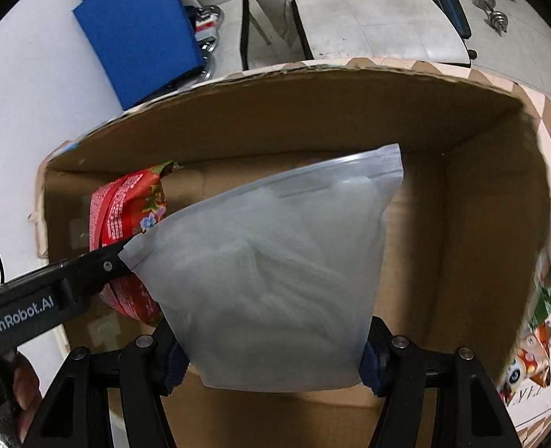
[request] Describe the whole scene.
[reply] An open brown box fills most of the view, with a translucent whitish plastic bag at the black gripper and a shiny red packet on the left inside the box. Colourful wrapped items lie outside the box at the lower right. A blue flat object and part of what looks like a chair can be seen at the top, above a pale floor.
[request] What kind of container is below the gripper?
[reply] An open brown box
[request] What's the straight distance from the spot at pixel (422, 149) over to the red packet at (124, 215)?
[reply] 20.4 cm
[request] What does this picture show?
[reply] A black gripper is at a translucent whitish plastic bag over an open brown box, with a red packet beside it.
